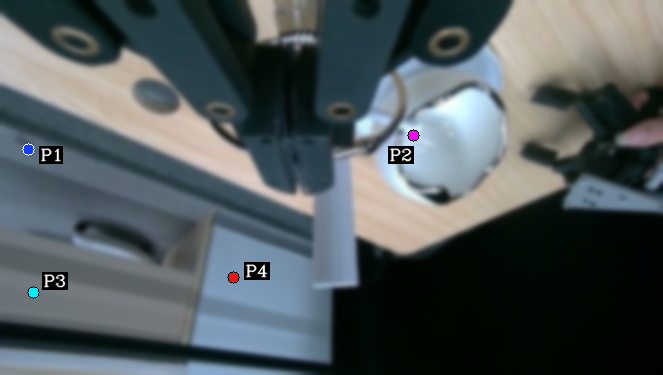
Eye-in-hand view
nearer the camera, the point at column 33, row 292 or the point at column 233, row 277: The point at column 33, row 292
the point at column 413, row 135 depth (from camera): 372 mm
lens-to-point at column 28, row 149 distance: 1254 mm
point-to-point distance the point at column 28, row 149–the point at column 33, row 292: 543 mm
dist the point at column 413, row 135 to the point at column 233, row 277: 1360 mm
